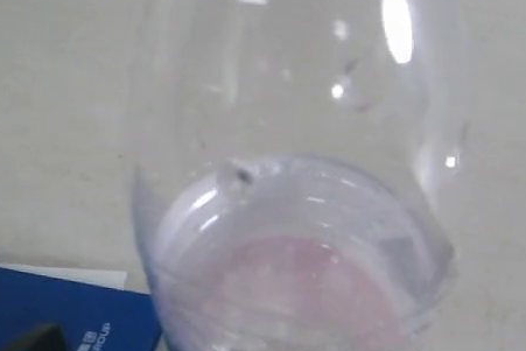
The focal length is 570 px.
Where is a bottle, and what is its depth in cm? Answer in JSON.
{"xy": [295, 121], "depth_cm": 34.8}
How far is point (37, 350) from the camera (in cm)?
10.5
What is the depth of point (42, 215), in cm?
28.5
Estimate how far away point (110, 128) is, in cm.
32.9
